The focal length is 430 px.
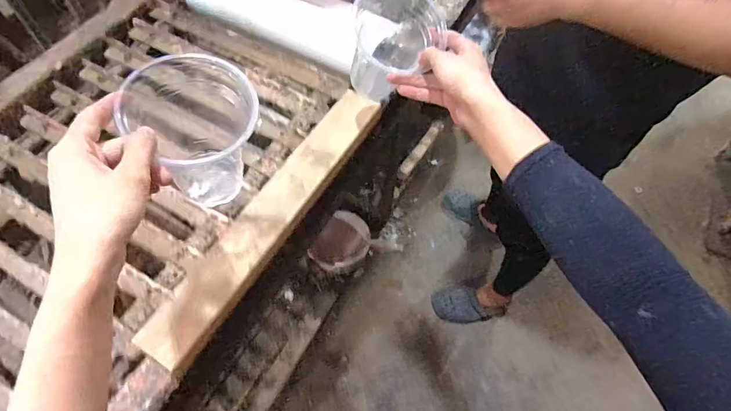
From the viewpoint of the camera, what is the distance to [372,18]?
854 millimetres

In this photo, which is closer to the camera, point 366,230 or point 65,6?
point 366,230

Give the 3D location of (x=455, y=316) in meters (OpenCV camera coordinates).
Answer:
(0.314, 0.384, 1.486)

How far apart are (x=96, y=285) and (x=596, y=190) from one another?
380 mm

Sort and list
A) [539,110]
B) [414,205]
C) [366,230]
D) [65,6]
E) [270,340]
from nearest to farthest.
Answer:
[539,110], [366,230], [270,340], [414,205], [65,6]

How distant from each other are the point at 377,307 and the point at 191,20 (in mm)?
1057

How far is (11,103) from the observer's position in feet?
2.475

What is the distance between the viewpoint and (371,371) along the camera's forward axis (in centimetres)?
143.2

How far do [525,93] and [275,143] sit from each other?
0.521 meters

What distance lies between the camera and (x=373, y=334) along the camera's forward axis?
1.476 m

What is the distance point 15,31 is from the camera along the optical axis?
185.1cm

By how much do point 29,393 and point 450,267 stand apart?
142.4 cm

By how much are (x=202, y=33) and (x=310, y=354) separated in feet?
3.302

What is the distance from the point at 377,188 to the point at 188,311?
0.790m

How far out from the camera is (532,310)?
155.1cm

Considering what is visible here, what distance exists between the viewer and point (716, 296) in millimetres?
1785

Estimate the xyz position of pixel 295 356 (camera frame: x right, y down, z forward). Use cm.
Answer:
(-18.9, 40.7, 115.7)

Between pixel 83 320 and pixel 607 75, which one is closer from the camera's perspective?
pixel 83 320

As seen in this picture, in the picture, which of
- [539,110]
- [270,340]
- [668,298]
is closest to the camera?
[668,298]

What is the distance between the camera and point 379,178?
4.114ft

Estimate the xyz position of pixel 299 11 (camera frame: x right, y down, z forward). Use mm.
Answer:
(-140, -409, 904)

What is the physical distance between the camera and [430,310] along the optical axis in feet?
4.955
